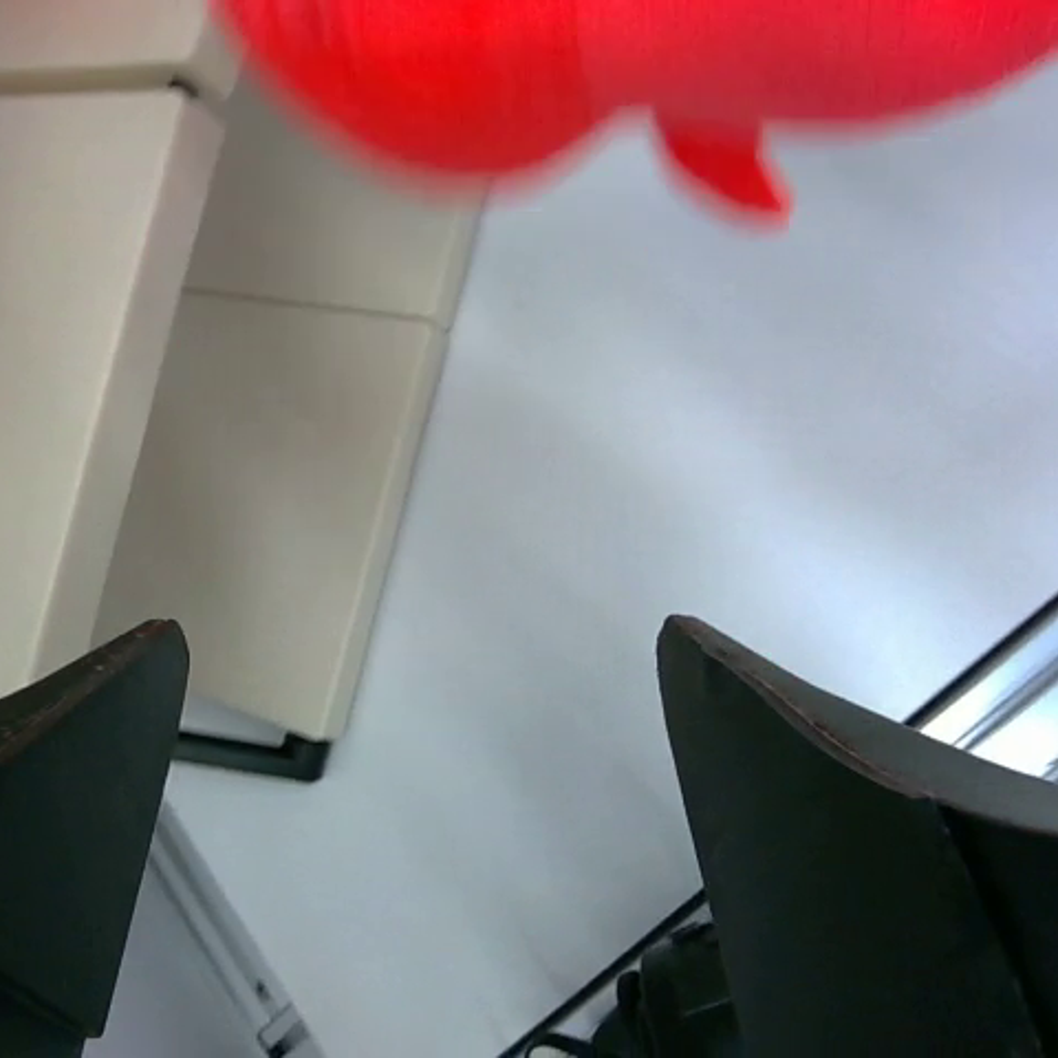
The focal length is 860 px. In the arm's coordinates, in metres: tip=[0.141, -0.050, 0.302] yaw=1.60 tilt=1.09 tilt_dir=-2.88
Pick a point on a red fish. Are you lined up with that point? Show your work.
Red fish: at (776, 67)
Where the gripper would land, going straight down: (670, 667)
Gap right in the image ≈ 0.064 m
Gap up in the image ≈ 0.106 m
Image right, in the arm's axes = (cos(yaw), sin(yaw)) = (cos(1.60), sin(1.60)) = (-0.029, 1.000)
Image up, in the arm's axes = (-sin(yaw), cos(yaw)) = (-1.000, -0.029)
Move = gap right · image right + gap up · image up = 0.064 · (-0.029, 1.000) + 0.106 · (-1.000, -0.029) = (-0.108, 0.061) m
Target = tip + move = (0.141, -0.050) + (-0.108, 0.061) = (0.033, 0.011) m
Distance to move = √((-0.108)² + 0.061²) = 0.124 m
Lined up (within 0.02 m)? 0.124 ≥ 0.02, so no
